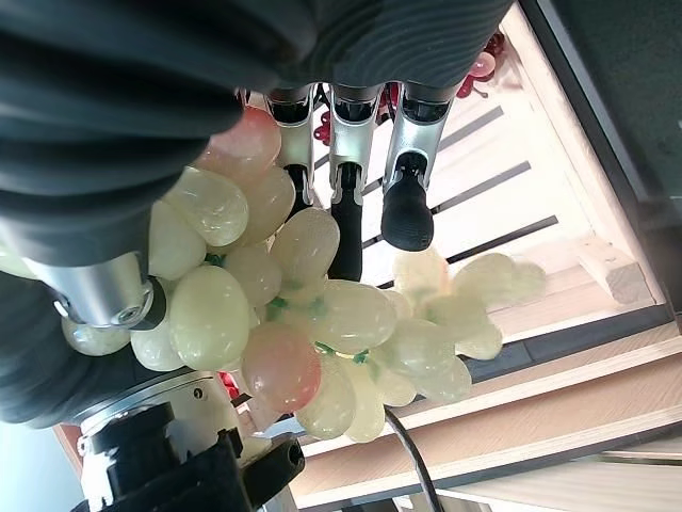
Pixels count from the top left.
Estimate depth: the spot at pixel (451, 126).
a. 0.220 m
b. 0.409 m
b
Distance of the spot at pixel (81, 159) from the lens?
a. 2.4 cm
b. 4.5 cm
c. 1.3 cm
b
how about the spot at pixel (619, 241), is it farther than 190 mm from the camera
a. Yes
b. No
a
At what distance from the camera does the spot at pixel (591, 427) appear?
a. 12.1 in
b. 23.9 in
a
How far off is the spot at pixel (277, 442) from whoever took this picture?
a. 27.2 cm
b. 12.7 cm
b
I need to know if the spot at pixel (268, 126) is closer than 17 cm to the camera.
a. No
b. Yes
b
